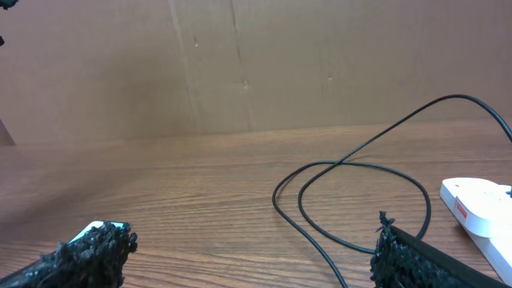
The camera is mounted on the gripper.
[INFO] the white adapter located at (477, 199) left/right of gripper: Right.
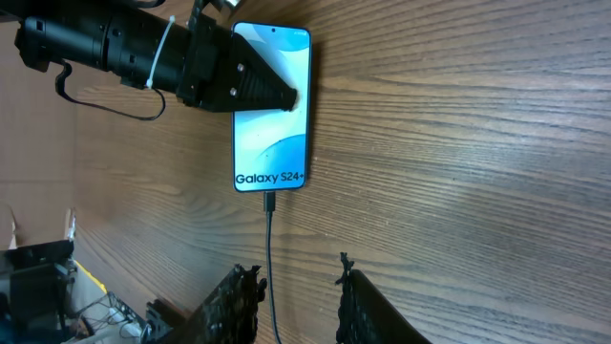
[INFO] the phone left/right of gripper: Left.
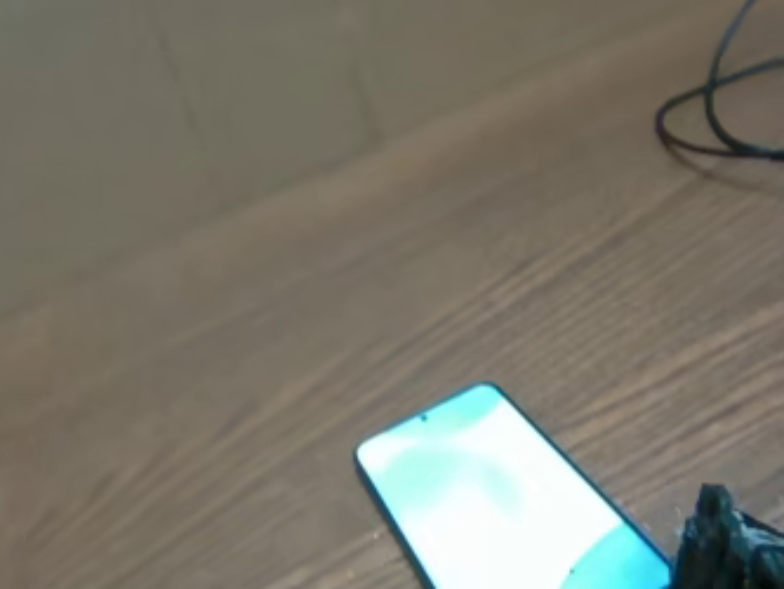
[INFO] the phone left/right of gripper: Right.
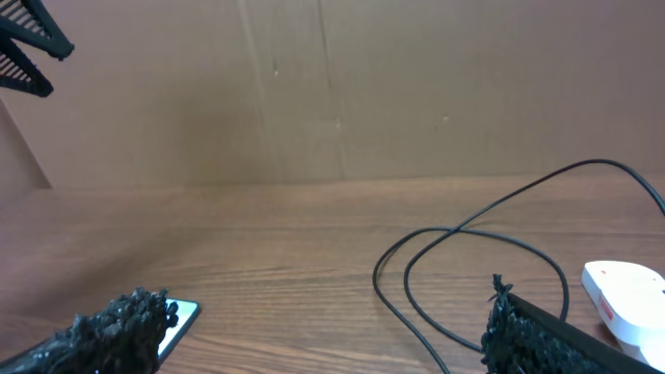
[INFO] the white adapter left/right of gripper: Right.
